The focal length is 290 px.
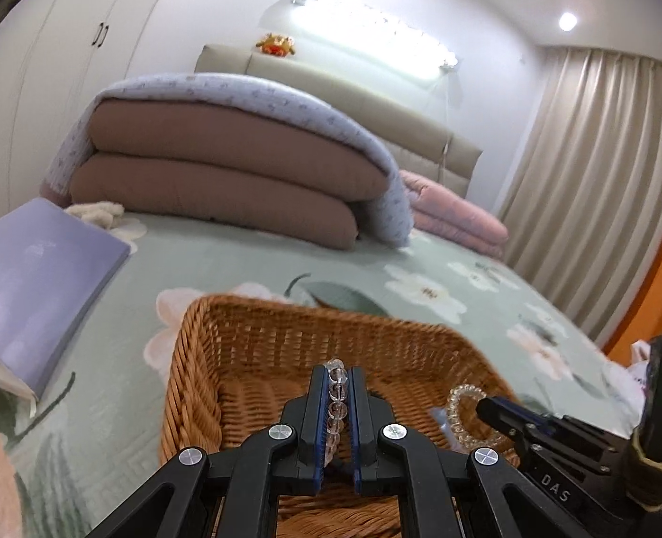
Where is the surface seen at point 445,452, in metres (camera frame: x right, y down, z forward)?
(0.032, 0.051, 0.066)

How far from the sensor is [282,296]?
0.38m

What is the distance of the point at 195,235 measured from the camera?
1.481 feet

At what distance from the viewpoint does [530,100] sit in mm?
1733

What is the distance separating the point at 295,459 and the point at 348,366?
20.0 centimetres

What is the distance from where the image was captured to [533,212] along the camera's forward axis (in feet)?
5.67

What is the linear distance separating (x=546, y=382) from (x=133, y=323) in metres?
0.62

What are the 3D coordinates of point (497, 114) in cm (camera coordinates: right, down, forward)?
(126.9, -124.5, 178.1)

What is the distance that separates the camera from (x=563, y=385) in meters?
0.41

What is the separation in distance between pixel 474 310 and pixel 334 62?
5.426ft

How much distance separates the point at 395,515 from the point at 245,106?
0.58 m

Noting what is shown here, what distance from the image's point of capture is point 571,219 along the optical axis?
1.39 meters

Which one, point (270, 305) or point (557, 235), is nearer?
point (270, 305)

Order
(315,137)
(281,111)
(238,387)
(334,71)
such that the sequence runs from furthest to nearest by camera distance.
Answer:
(334,71), (315,137), (281,111), (238,387)

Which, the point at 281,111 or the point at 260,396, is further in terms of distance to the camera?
the point at 281,111

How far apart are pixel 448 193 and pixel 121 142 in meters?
1.25

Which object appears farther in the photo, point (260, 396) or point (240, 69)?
point (240, 69)

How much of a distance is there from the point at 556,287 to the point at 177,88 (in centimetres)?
205.9

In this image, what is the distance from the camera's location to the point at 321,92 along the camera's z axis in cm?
139.2

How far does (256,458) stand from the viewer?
0.06m

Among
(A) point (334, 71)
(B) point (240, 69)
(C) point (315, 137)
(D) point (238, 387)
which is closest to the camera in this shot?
(D) point (238, 387)

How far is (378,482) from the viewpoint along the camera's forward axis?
0.196 ft

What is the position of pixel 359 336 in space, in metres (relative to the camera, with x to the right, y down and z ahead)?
(0.026, 0.062, 0.261)
